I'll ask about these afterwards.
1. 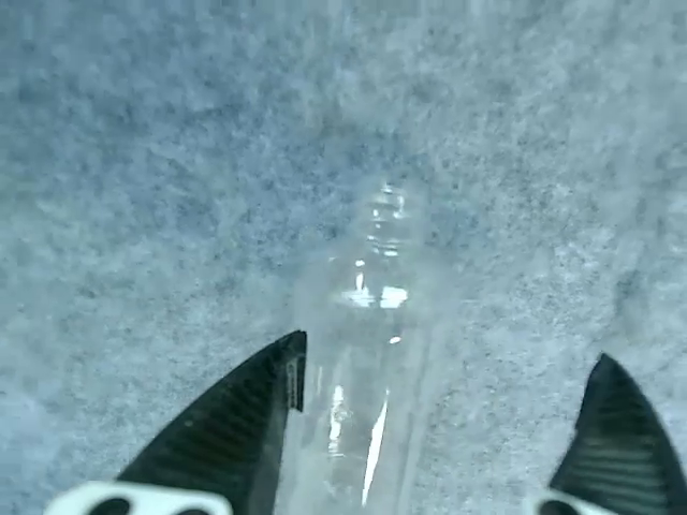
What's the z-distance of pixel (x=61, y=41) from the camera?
Somewhere near 12.4 centimeters.

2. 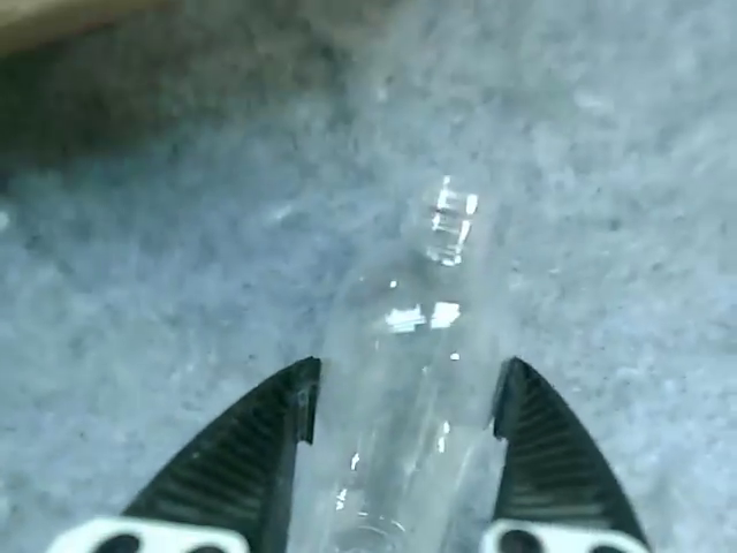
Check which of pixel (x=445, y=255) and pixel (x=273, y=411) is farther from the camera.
pixel (x=445, y=255)

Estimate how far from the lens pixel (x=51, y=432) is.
Close to 15.0 centimeters.

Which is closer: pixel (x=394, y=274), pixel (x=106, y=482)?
The nearer one is pixel (x=394, y=274).

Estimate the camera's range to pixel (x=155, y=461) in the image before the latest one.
Looks like 7.9 centimeters.

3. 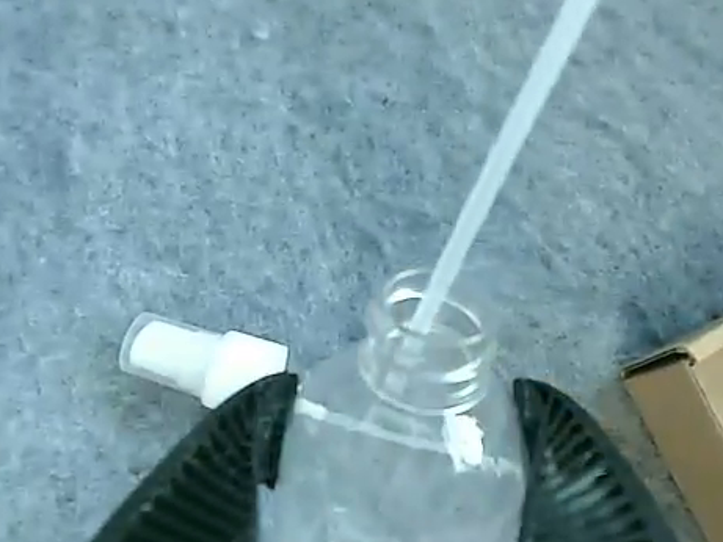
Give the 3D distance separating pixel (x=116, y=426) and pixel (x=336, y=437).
About 10.7 centimeters.

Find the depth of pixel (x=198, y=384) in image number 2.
14.2 centimeters.

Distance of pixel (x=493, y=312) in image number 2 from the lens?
The depth is 13.1 centimeters.

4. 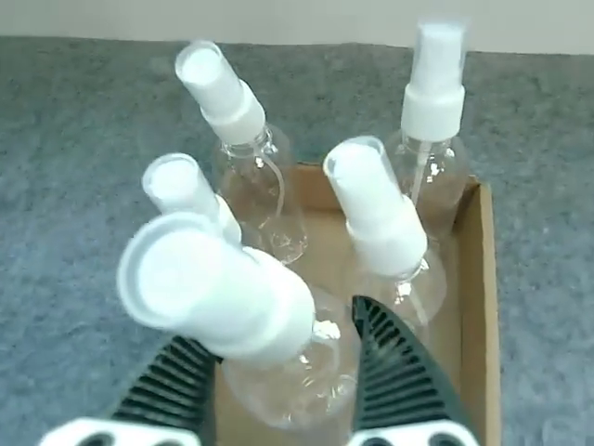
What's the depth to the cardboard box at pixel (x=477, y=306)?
The cardboard box at pixel (x=477, y=306) sits about 20.5 centimeters away.

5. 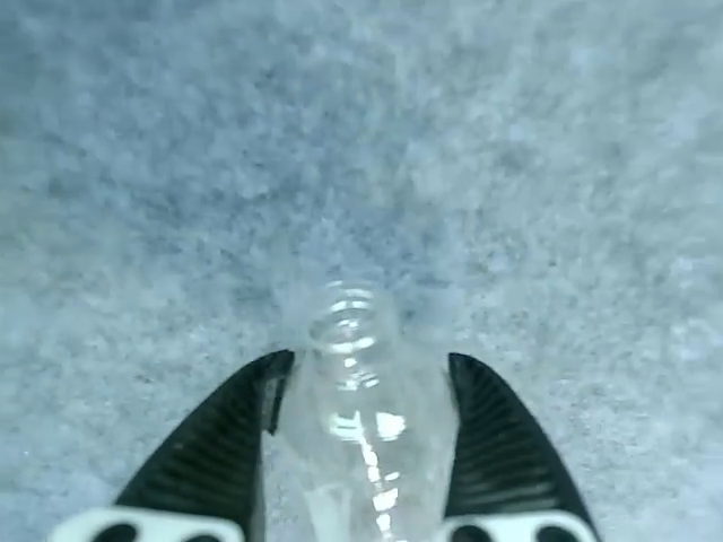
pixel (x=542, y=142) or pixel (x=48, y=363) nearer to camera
Pixel (x=542, y=142) is nearer the lens.

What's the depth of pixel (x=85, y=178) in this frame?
12.0 centimeters or so.

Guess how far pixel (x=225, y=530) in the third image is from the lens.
8.8 centimeters.

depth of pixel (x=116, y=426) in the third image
Pixel (x=116, y=426) in the third image sits about 20.1 centimeters away.

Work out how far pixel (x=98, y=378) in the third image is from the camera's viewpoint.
I'd say 20.4 centimeters.

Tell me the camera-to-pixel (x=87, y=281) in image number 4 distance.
Roughly 26.9 centimeters.

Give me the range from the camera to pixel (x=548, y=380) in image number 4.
Pixel (x=548, y=380) in image number 4 sits about 21.2 centimeters away.

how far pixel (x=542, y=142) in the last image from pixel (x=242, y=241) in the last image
Looks like 7.3 centimeters.

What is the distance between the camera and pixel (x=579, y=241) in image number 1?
The camera is 14.4 centimeters from pixel (x=579, y=241) in image number 1.

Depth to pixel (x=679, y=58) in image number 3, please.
It's roughly 25.8 centimeters from the lens.

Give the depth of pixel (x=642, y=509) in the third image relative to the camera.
Maybe 8.6 centimeters.

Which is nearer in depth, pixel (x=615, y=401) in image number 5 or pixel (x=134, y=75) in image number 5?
Going with pixel (x=134, y=75) in image number 5.

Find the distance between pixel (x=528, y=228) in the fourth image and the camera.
About 25.9 centimeters.

